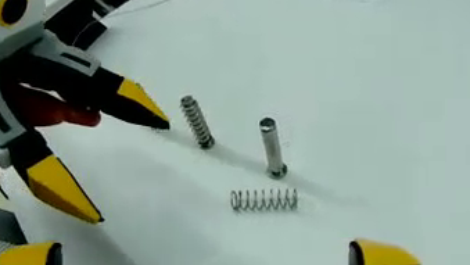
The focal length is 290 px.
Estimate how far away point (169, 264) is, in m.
0.201
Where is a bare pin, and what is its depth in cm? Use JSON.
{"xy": [272, 146], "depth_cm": 21.1}
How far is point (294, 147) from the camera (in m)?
0.250
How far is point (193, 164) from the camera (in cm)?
27.5
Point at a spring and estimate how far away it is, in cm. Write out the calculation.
Pixel: (264, 199)
Endpoints: (230, 199), (297, 199)
Size in pixels = 297 - 230 = 67 px
Actual size ≈ 5.3 cm
Distance from the camera = focal length × actual size / size in pixels = 290 × 5.3 / 67 = 22.9 cm
